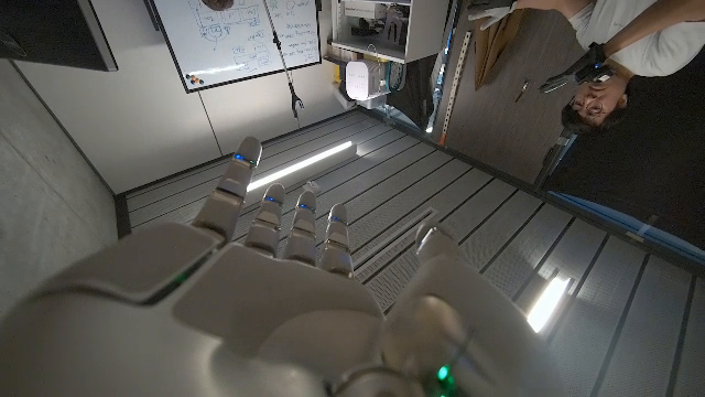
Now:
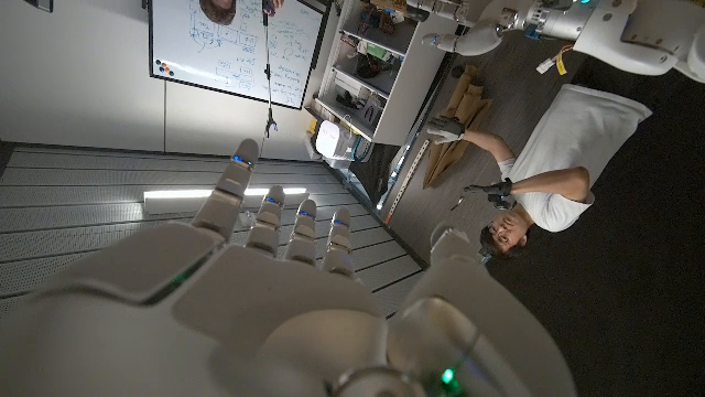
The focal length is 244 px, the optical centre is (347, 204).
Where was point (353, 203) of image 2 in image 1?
[400, 137]
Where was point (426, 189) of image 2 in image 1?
[480, 89]
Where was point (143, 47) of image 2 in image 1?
[172, 68]
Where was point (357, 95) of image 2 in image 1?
[373, 17]
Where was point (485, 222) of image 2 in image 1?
[563, 101]
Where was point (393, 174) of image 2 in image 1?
[437, 89]
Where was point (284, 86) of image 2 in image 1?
[298, 45]
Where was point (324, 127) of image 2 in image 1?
[350, 70]
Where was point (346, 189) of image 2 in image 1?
[389, 125]
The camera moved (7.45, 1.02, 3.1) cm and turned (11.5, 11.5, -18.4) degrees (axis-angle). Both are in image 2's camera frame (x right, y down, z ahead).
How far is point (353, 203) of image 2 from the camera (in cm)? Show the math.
Same point in image 1: (400, 137)
Lens distortion: small
With the camera's turn undone = (400, 137) rotated by (-11.5, -11.5, 18.4) degrees = (360, 199)
Shift in x = 360 - 353 = 7 px, too small to triangulate
Depth ≈ 274.0 cm
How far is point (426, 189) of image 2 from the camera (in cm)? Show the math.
Same point in image 1: (480, 89)
Lens distortion: small, but non-square pixels can throw off triangulation
Depth ≈ 218.5 cm
